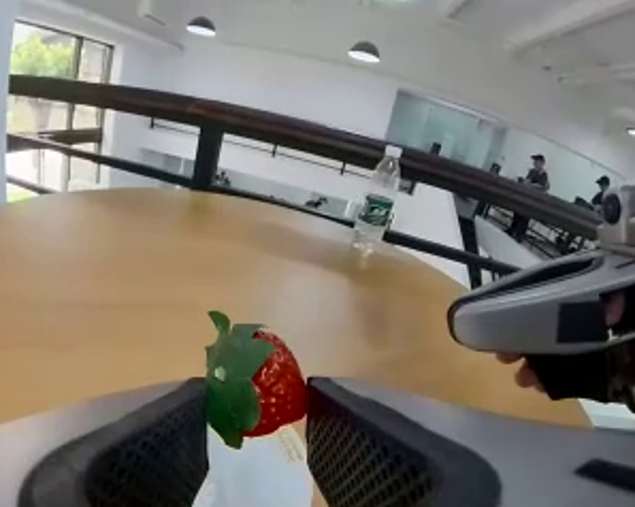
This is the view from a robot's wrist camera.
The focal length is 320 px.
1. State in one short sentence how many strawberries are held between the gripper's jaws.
There is one strawberry between the jaws.
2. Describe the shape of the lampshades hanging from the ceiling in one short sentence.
The lampshades are dome-shaped.
3. Depth of the strawberry at x=254, y=378 from the viewer? No need to be exact.
about 9 centimeters
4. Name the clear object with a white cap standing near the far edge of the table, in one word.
Bottle
